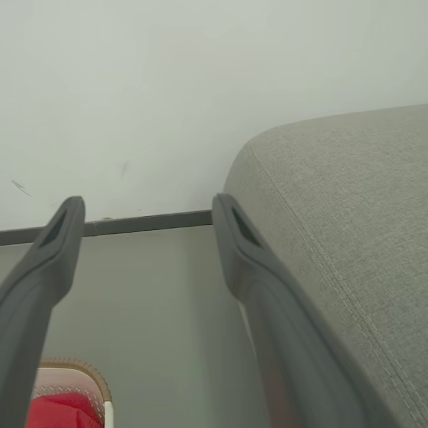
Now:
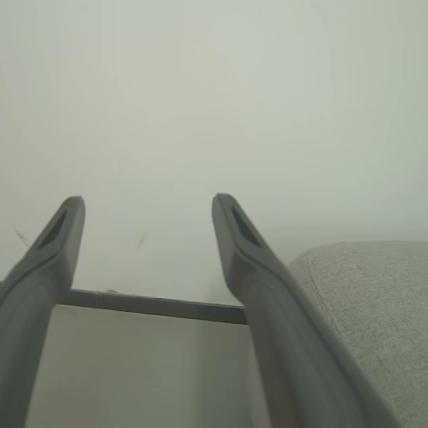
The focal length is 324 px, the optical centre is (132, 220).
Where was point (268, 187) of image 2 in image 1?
[221, 97]
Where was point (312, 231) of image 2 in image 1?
[264, 129]
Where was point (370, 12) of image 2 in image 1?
out of view
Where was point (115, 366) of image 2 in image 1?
[122, 275]
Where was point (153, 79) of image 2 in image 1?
[106, 15]
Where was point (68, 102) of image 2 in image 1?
[35, 50]
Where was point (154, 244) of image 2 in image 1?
[135, 168]
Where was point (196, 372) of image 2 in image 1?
[188, 265]
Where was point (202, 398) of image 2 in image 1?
[195, 283]
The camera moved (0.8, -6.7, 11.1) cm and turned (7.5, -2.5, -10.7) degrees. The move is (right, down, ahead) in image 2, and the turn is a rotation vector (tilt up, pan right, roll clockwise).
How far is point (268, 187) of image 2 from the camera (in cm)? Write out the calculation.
Same point in image 1: (221, 97)
Lens distortion: small
With the camera's turn undone = (221, 97) rotated by (-7.5, 2.5, 10.7) degrees = (250, 161)
Disparity in y = 161 − 187 = -26 px
Pixels from centre = 161 − 220 = -59 px
Depth = (focal length × move down − pixels from centre × move ahead) ÷ disparity = (324 × (-6.7) − (-59) × 11.1) ÷ (-26) = (-2170.8 − (-654.9)) ÷ (-26) = -1515.9 ÷ (-26) = 58.3 cm
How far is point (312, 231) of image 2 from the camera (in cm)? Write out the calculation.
Same point in image 1: (264, 129)
Lens distortion: small
With the camera's turn undone = (264, 129) rotated by (-7.5, 2.5, 10.7) degrees = (288, 199)
Disparity in y = 199 − 231 = -32 px
Pixels from centre = 199 − 220 = -21 px
Depth = (focal length × move down − pixels from centre × move ahead) ÷ disparity = (324 × (-6.7) − (-21) × 11.1) ÷ (-32) = (-2170.8 − (-233.1)) ÷ (-32) = -1937.7 ÷ (-32) = 60.6 cm
